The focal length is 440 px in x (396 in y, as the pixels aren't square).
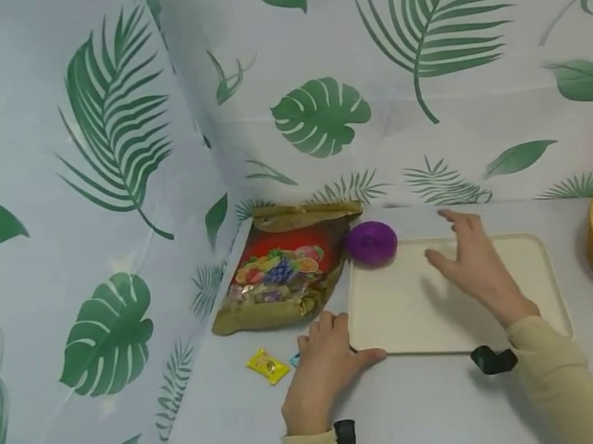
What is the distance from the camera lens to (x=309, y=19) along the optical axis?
545 mm

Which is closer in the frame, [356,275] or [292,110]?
[292,110]

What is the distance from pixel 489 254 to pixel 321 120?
319mm

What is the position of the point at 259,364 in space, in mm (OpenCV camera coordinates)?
(-53, 228, 637)

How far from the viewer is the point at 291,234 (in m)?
0.73

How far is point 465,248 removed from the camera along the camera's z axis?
543 millimetres

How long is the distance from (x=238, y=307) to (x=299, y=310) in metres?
0.10

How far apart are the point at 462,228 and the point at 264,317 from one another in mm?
316

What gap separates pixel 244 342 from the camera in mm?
671

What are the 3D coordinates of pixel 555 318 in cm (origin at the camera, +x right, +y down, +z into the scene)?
(35.2, 14.6, 56.6)

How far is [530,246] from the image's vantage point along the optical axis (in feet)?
2.16

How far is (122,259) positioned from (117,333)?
0.09 metres

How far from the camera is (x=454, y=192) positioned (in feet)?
2.45

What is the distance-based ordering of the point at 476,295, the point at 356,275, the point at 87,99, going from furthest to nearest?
the point at 356,275
the point at 476,295
the point at 87,99

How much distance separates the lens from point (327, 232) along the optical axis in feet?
2.32

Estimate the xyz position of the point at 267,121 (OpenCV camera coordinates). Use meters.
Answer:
(-0.042, -0.163, 0.658)

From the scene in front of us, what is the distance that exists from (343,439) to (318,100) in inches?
19.34

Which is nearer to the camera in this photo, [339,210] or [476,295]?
[476,295]

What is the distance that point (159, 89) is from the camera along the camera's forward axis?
0.51 m

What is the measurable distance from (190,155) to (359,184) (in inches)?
11.75

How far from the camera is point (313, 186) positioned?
2.551ft

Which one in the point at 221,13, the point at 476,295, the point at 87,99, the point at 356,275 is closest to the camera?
the point at 87,99
